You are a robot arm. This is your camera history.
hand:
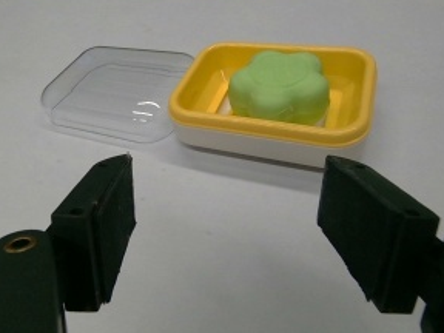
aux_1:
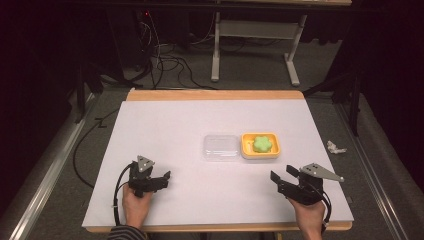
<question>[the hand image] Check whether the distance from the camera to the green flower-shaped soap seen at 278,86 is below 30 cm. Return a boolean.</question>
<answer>True</answer>
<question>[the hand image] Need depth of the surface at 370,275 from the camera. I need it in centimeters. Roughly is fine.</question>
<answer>Along the camera's viewing axis, the surface at 370,275 is 8 cm out.</answer>
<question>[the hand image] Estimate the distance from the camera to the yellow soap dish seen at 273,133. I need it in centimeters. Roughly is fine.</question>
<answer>Relative to the camera, the yellow soap dish seen at 273,133 sits at a depth of 20 cm.</answer>
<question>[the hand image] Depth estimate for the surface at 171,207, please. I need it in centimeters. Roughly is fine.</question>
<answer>Along the camera's viewing axis, the surface at 171,207 is 22 cm out.</answer>
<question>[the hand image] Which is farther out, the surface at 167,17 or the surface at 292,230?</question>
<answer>From the camera's viewpoint, the farther of the surface at 167,17 and the surface at 292,230 is the surface at 167,17.</answer>
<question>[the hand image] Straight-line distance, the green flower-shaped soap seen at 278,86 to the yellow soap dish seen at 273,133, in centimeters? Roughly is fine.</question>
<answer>Going straight from the green flower-shaped soap seen at 278,86 to the yellow soap dish seen at 273,133 covers 3 cm.</answer>
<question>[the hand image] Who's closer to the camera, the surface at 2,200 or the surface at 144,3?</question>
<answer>Of the surface at 2,200 and the surface at 144,3, nearest the camera position is the surface at 2,200.</answer>
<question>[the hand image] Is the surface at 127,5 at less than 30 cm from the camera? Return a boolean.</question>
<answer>False</answer>
